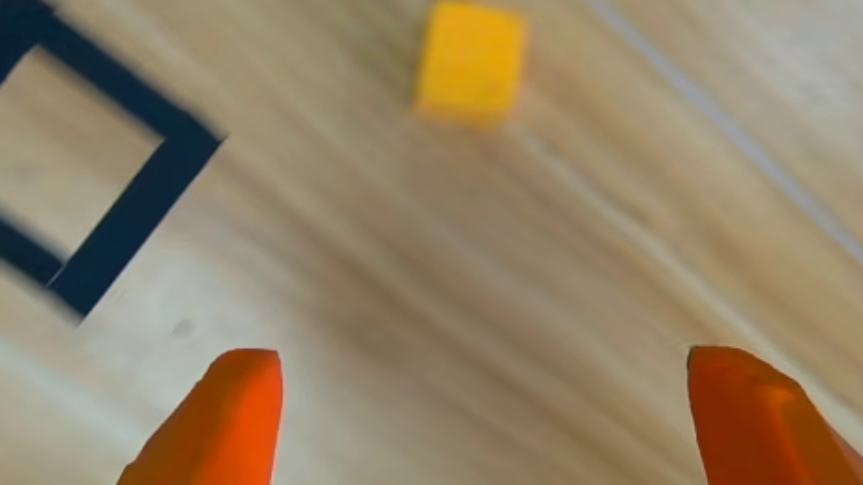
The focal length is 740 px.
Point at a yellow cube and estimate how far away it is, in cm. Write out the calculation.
Location: (472, 60)
Opposite edges: (420, 54), (523, 72)
Size in the image = √((523 − 420)² + (72 − 54)²) = 105 px
Real size ≈ 4.2 cm
Distance = focal length × real size / size in the image = 740 × 4.2 / 105 = 29.6 cm
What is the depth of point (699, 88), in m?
0.351
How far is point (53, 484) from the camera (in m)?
0.322
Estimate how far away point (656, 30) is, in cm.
34.4
